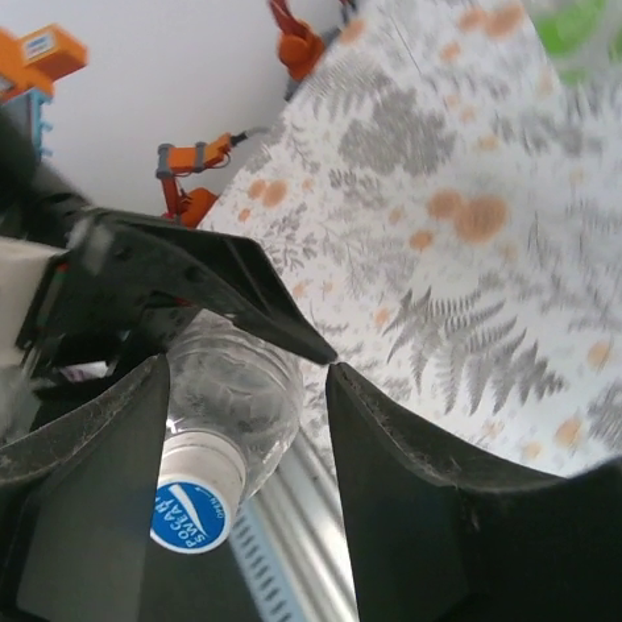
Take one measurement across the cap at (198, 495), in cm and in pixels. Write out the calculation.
Real size ≈ 3.7 cm
Endpoints: (189, 554), (209, 432)
Size in the image = sqrt((209 - 189)^2 + (554 - 432)^2) = 124 px
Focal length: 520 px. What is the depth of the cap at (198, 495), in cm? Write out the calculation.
Depth = focal length * real size / size in the image = 520 * 3.7 / 124 = 15.5 cm
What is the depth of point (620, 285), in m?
0.361
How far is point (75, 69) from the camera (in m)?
0.646
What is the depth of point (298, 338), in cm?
23.6
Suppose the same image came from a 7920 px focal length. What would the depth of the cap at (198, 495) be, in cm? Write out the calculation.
Depth = focal length * real size / size in the image = 7920 * 3.7 / 124 = 236.3 cm
